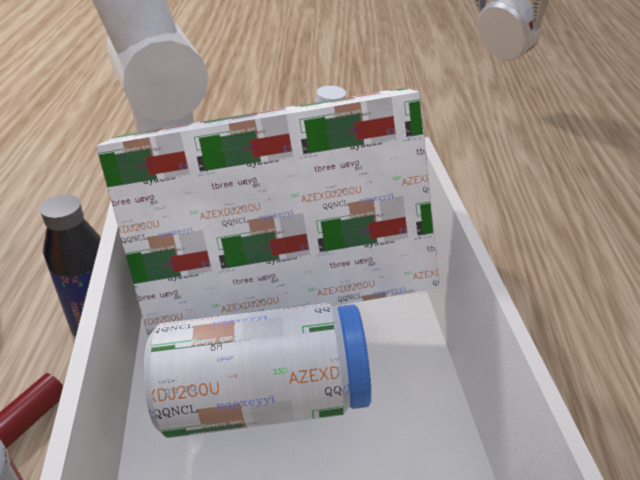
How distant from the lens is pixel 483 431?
45.7 cm

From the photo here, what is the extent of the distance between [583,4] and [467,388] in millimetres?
1156

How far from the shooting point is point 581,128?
870 mm

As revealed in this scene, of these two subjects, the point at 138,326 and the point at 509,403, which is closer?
the point at 509,403

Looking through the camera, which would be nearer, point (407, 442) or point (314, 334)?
point (314, 334)

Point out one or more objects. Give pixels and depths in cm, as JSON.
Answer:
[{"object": "jar", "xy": [256, 369], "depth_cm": 37.7}, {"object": "box", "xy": [276, 208], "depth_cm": 44.7}]

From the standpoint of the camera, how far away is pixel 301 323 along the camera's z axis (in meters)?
0.393

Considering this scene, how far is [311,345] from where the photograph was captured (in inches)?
15.04

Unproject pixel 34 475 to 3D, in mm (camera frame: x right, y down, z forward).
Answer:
(-211, 174, 429)

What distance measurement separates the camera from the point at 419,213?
455 mm

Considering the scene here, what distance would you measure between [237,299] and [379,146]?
0.164 metres

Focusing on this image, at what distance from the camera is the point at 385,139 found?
17.17 inches

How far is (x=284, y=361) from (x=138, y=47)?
364 millimetres

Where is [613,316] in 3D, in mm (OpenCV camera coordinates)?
(291, 76, 577)

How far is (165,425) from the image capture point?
381 millimetres

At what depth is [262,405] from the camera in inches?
14.99

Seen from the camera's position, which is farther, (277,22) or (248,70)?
(277,22)

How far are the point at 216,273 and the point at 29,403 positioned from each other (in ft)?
0.570
